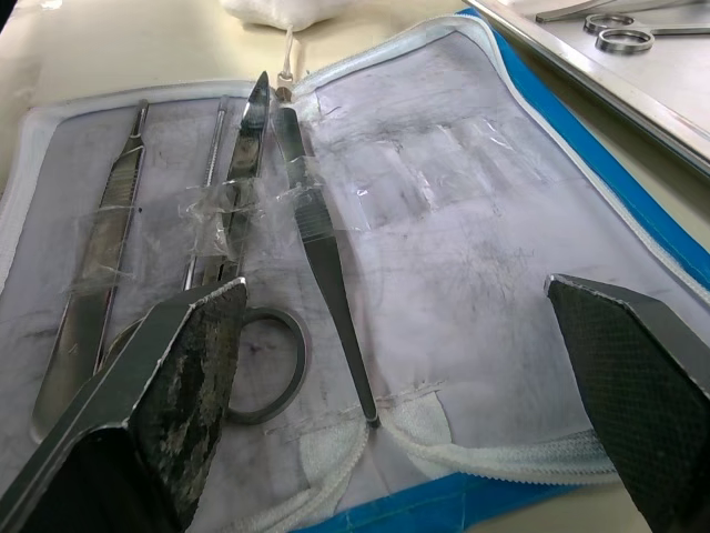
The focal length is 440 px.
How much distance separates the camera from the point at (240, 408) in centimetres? 9 cm
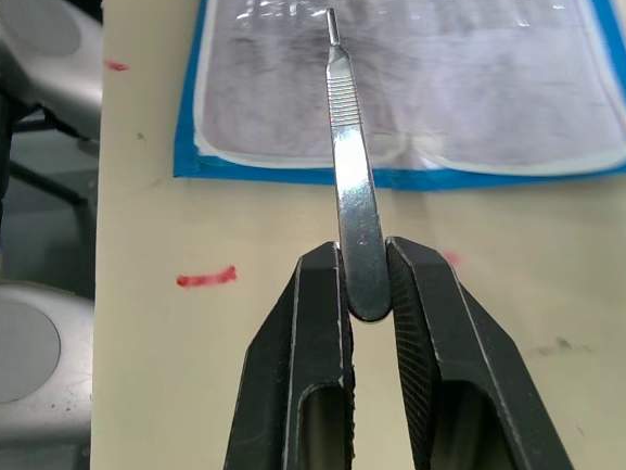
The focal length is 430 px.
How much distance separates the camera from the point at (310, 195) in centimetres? 16 cm
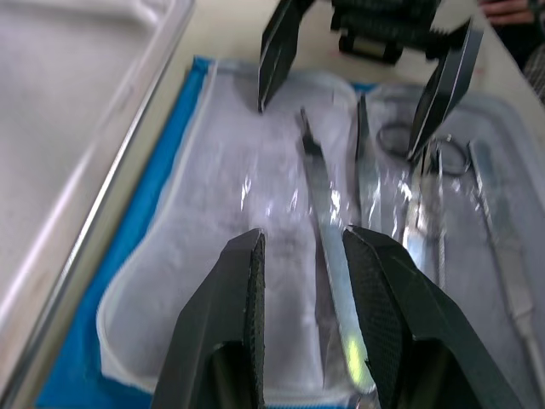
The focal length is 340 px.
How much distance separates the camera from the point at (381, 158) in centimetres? 15 cm
